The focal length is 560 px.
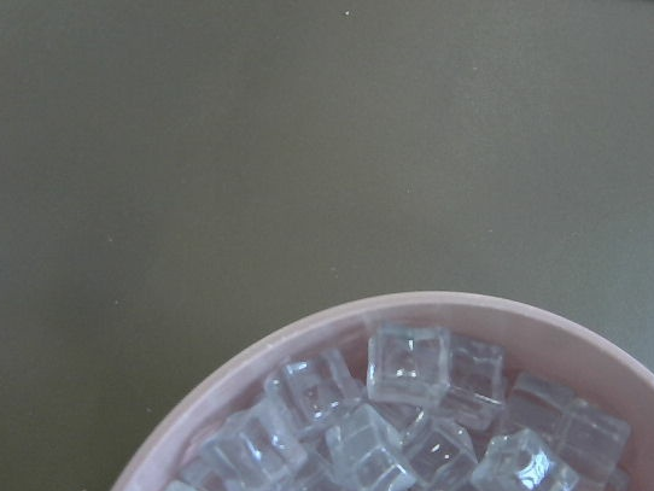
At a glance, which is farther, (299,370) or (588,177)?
(588,177)

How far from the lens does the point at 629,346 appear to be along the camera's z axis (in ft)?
0.890

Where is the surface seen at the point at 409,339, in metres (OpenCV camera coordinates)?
(0.027, 0.031, 0.181)

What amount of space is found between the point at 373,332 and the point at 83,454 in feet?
0.457

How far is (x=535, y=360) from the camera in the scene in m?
0.189

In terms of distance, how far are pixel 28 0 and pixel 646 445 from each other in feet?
1.047

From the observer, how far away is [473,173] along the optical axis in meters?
0.278

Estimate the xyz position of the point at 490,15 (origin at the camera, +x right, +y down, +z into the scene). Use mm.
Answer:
(87, -123, 297)

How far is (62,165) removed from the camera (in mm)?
254

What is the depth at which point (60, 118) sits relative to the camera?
0.258m

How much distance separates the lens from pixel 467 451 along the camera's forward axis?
19.3 cm

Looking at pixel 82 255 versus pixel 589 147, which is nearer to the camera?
pixel 82 255

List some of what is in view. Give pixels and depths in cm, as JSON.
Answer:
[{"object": "ice", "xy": [410, 439], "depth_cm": 19.2}]

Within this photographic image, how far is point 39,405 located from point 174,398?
0.054m

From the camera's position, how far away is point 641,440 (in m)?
0.184

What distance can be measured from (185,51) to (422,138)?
0.123 meters

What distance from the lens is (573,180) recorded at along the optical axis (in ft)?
0.933

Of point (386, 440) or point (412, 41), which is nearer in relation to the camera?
point (386, 440)
